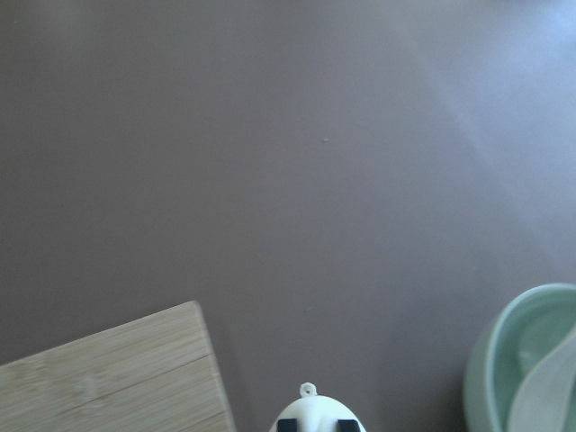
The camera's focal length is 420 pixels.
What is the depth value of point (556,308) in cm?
27.2 cm.
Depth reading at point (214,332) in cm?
25.6 cm.
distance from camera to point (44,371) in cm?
21.3 cm.
